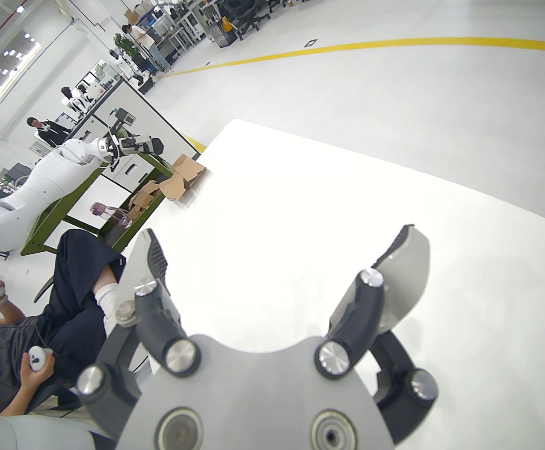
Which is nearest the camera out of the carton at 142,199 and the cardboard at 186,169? the cardboard
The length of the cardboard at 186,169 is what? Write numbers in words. one hundred forty-three millimetres
